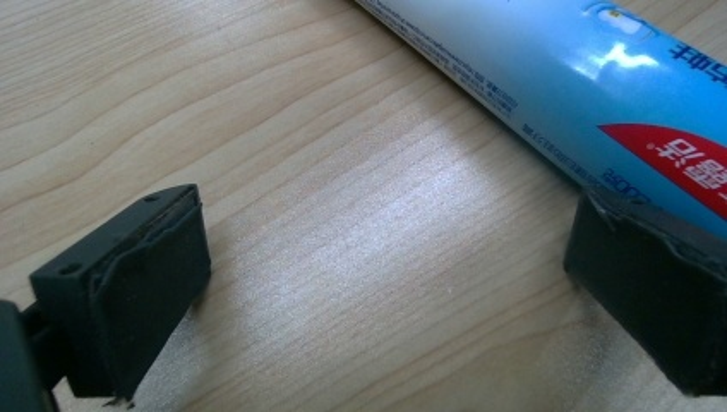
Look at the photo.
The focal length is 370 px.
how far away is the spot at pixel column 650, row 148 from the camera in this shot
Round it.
8 cm
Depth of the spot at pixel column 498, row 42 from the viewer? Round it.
10 cm
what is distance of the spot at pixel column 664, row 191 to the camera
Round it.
8 cm
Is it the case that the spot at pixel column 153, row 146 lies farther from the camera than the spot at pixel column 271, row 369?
yes
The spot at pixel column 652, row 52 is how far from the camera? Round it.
8 cm
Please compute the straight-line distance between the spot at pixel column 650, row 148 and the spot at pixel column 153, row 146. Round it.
13 cm
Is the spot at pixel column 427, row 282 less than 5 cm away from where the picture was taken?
no
